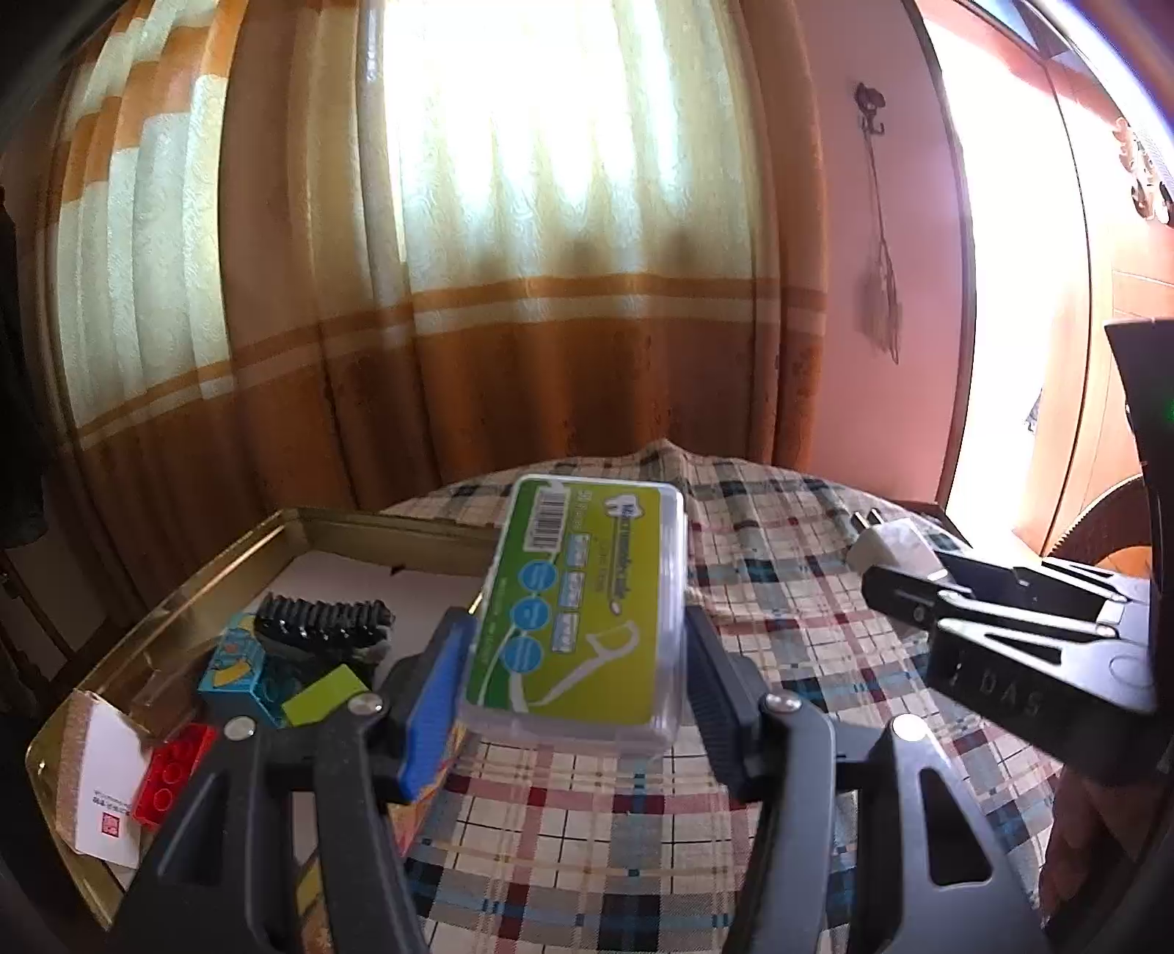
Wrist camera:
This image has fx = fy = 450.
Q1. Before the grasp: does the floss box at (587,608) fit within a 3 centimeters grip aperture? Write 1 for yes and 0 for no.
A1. 0

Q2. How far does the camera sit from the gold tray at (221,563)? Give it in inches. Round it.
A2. Roughly 9 inches from the viewpoint.

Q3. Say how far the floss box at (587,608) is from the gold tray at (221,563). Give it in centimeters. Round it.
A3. They're about 27 centimeters apart.

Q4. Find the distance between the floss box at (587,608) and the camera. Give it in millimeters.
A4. Estimated at 107 millimeters.

